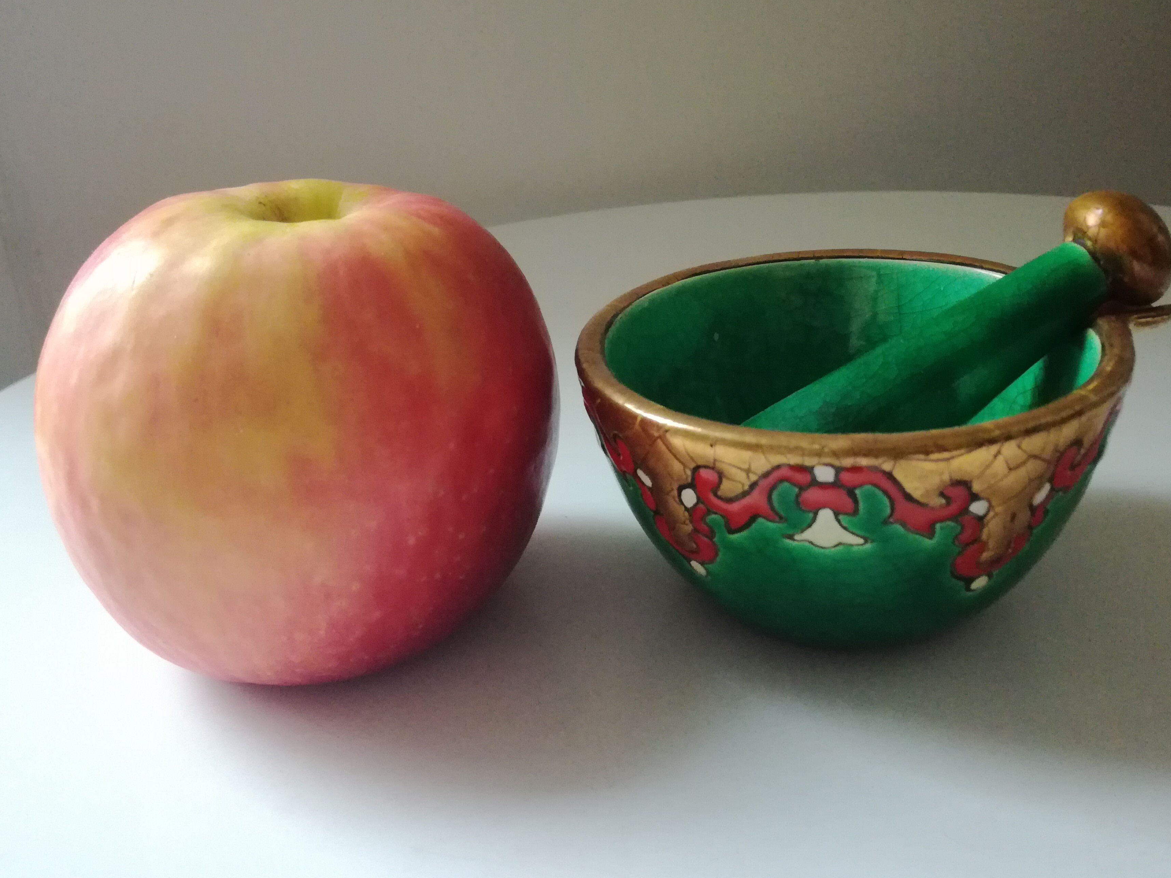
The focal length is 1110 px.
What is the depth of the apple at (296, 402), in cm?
18.0
